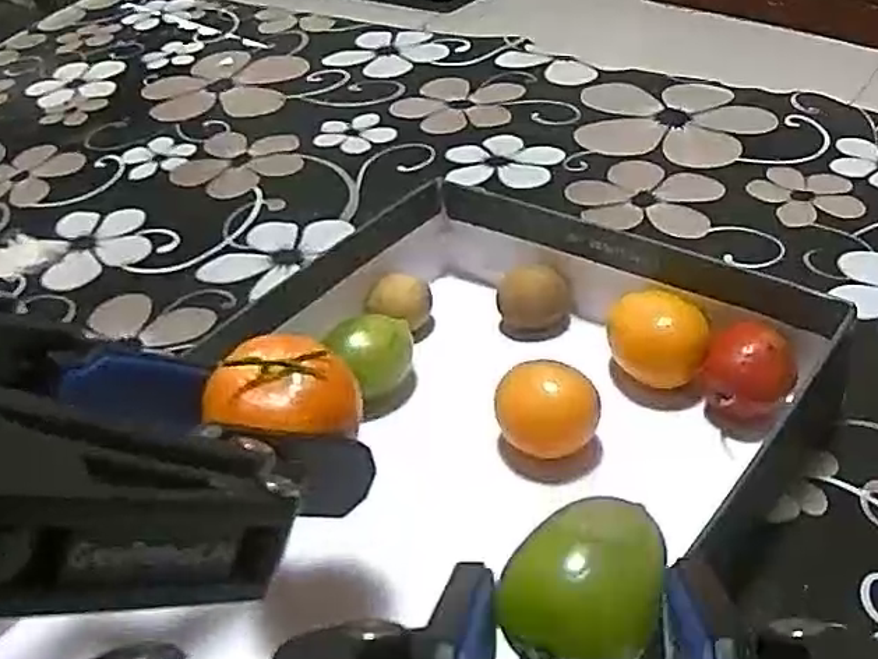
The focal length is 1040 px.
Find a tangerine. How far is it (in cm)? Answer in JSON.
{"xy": [282, 386], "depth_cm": 23.5}
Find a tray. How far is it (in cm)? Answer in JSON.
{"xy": [780, 437], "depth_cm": 28.7}
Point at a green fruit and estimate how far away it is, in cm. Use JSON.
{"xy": [582, 589], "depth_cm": 13.6}
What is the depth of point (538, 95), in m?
0.563
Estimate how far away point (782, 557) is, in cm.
30.3
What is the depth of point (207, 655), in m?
0.272
